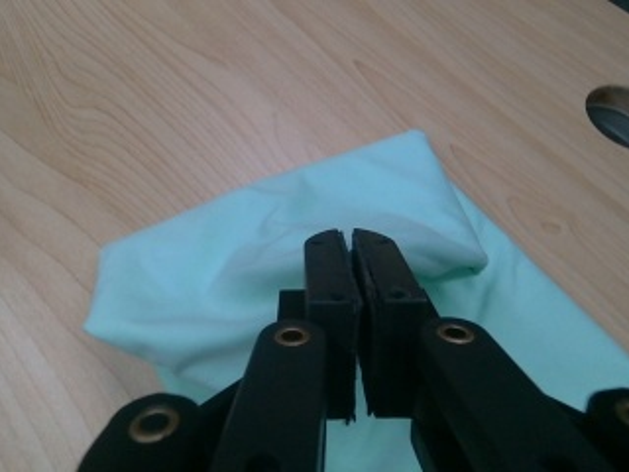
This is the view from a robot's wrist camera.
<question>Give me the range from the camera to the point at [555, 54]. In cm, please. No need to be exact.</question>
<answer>26 centimeters</answer>
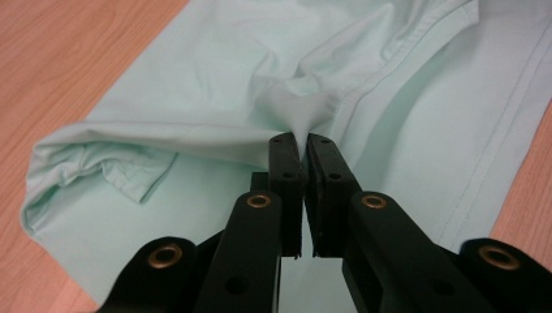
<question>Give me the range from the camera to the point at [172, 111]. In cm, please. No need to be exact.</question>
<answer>18 centimeters</answer>
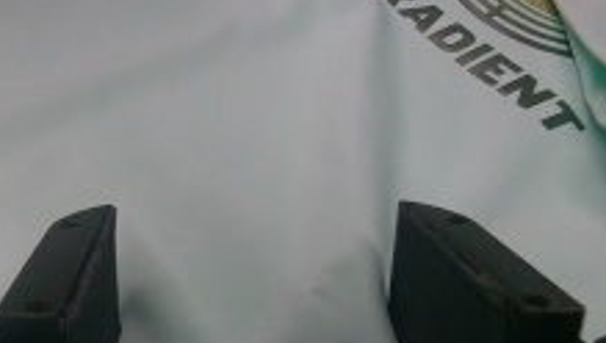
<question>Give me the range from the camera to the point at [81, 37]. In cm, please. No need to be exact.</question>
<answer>14 centimeters</answer>
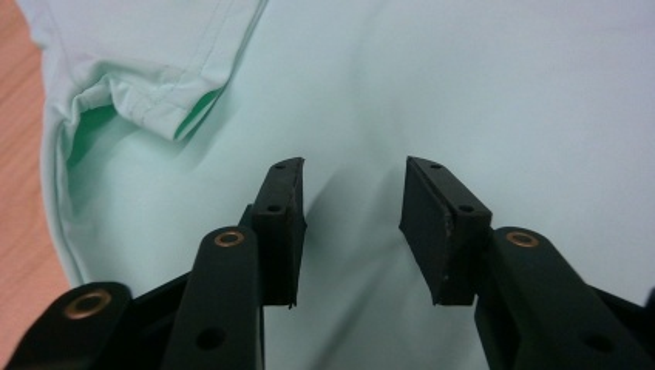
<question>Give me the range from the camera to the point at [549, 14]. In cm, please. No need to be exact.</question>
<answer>12 centimeters</answer>
